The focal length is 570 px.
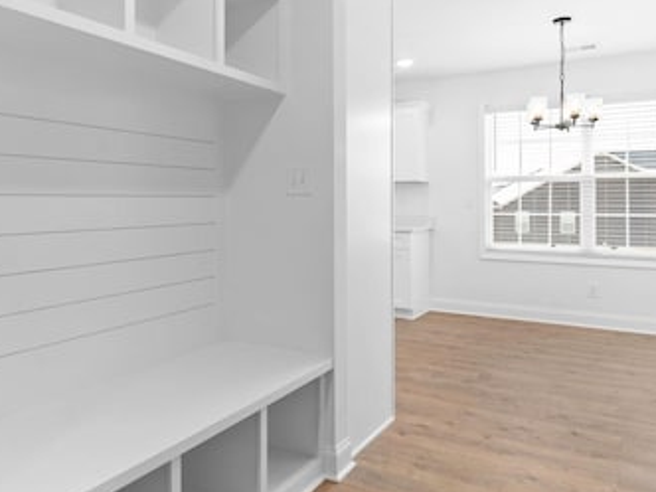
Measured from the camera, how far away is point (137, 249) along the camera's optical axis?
226cm

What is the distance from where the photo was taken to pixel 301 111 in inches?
97.2

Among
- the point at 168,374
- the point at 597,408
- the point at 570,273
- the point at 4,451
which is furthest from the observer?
the point at 570,273

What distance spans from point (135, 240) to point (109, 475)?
3.32 feet

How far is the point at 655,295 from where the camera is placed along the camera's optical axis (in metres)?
5.44

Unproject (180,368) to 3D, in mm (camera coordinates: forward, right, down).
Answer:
(2324, -606, 490)

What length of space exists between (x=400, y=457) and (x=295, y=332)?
788mm

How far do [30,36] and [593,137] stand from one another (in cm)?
544

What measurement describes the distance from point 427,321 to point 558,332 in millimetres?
1176

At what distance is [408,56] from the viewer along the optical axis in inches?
209

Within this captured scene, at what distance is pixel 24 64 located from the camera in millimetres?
1742

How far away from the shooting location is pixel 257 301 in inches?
104

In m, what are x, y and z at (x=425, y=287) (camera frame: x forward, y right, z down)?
(6.29, 1.03, 0.42)

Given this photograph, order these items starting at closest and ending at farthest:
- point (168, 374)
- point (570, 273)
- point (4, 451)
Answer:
point (4, 451), point (168, 374), point (570, 273)

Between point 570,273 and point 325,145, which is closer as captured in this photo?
point 325,145

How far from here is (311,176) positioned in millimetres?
2471

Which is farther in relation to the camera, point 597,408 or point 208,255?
point 597,408

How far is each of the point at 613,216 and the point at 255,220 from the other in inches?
172

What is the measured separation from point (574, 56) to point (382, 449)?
171 inches

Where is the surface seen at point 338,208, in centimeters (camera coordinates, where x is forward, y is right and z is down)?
(246, 4, -17)

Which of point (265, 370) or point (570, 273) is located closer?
point (265, 370)

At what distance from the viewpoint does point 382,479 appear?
2567mm

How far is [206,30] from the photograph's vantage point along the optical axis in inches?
81.7
